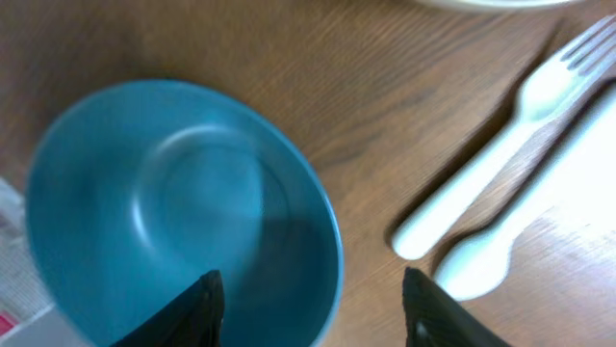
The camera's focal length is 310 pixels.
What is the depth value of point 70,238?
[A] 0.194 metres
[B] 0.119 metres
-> [A] 0.194 metres
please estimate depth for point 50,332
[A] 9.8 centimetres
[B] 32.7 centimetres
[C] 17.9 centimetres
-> [C] 17.9 centimetres
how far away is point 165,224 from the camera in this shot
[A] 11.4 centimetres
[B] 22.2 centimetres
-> [B] 22.2 centimetres
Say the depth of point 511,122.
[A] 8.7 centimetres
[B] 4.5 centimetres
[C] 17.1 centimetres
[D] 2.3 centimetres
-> [C] 17.1 centimetres
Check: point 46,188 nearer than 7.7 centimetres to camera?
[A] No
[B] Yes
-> [A] No
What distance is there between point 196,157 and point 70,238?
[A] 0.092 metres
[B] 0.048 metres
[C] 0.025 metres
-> [A] 0.092 metres
